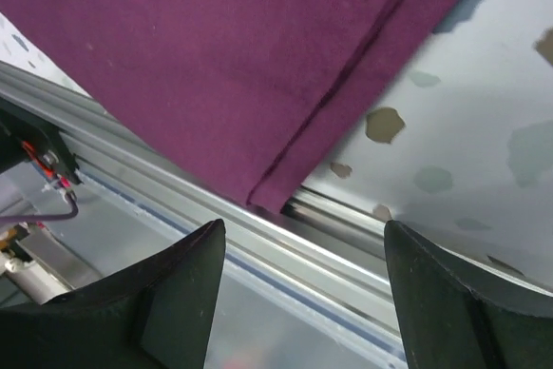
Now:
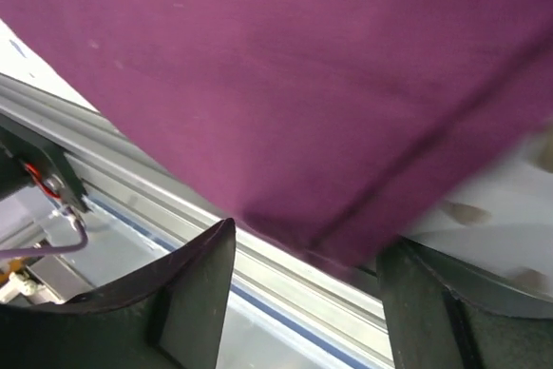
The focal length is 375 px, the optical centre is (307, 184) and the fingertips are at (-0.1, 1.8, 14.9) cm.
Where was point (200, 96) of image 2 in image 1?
[171, 90]
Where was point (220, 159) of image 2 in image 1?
[189, 136]
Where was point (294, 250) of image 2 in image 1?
[247, 206]
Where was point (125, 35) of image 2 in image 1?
[115, 43]
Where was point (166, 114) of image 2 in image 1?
[147, 102]
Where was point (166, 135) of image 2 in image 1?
[147, 118]
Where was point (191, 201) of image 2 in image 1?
[169, 170]
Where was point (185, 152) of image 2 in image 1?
[163, 131]
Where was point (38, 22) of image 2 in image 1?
[43, 25]
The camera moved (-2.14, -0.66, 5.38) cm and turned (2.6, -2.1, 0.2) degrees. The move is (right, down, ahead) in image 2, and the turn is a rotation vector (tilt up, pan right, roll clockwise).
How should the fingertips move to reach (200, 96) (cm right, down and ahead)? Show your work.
In image 1: (171, 90)
Lens distortion: small, but there's too little parallax to triangulate reliably
Depth by eye ≈ 13.2 cm
Right of the camera = (x - centre x) · depth / focal length = (200 - 307) · 13.2 / 375 = -3.8 cm
Down from the camera = (y - centre y) · depth / focal length = (96 - 184) · 13.2 / 375 = -3.1 cm
From the fingertips = (right, down, depth) - fingertips = (-3.8, -3.1, 13.2) - (-0.1, 1.8, 14.9) = (-3.7, -4.9, -1.7) cm
Would closing now pinch that exact spot? no
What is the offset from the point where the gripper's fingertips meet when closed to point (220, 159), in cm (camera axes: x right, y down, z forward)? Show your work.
In image 1: (189, 136)
Lens distortion: small
Corrected for the turn = (189, 136) rotated by (-2.6, 2.1, -0.2) degrees = (204, 154)
Parallax in x = 204 - 220 = -16 px
Pixels from centre = 204 - 307 = -103 px
Depth = (focal length · move right - pixels from centre · move ahead) / parallax = (375 · (-2.14) - (-103) · 5.38) / (-16) = (-802.5 - (-554.14)) / (-16) = -248.36 / (-16) = 15.5 cm
Right of the camera = (x - centre x) · depth / focal length = (220 - 307) · 15.5 / 375 = -3.6 cm
Down from the camera = (y - centre y) · depth / focal length = (159 - 184) · 15.5 / 375 = -1.0 cm
From the fingertips = (right, down, depth) - fingertips = (-3.6, -1.0, 15.5) - (-0.1, 1.8, 14.9) = (-3.5, -2.8, 0.6) cm
Would closing now pinch that exact spot? no
